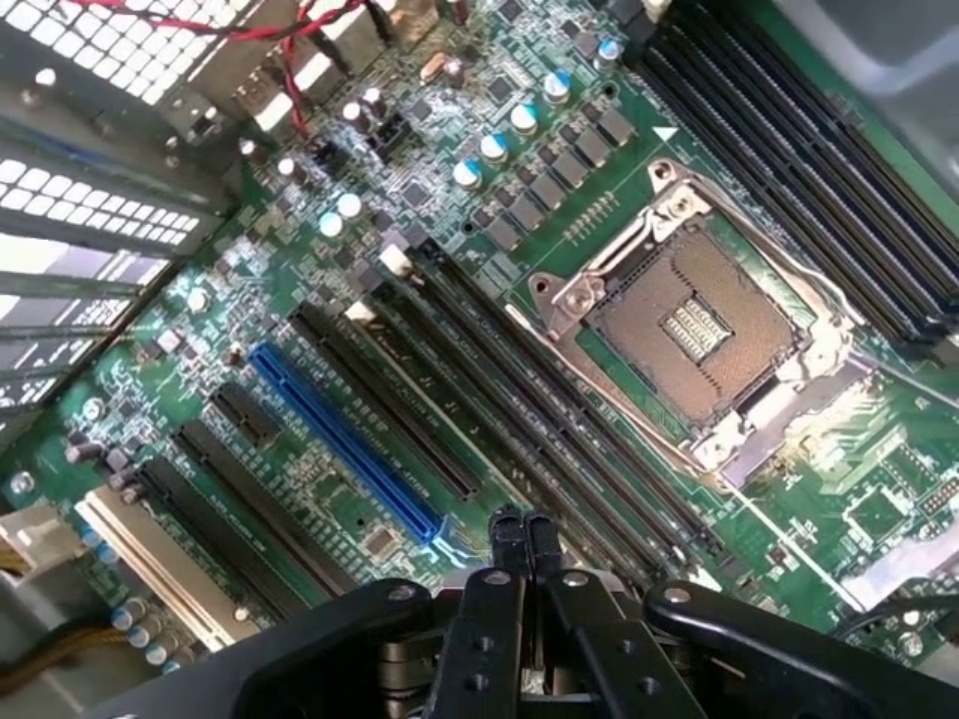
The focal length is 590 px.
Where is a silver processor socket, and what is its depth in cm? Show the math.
Pixel: (699, 322)
Endpoints: (611, 240), (792, 420)
Apparent size = sqrt((792 - 611)**2 + (420 - 240)**2) = 255 px
True size ~ 8.4 cm
Depth = focal length * true size / apparent size = 590 * 8.4 / 255 = 19.4 cm
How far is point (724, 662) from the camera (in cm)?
9.4
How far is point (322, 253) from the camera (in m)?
0.210
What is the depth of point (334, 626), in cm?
9.1
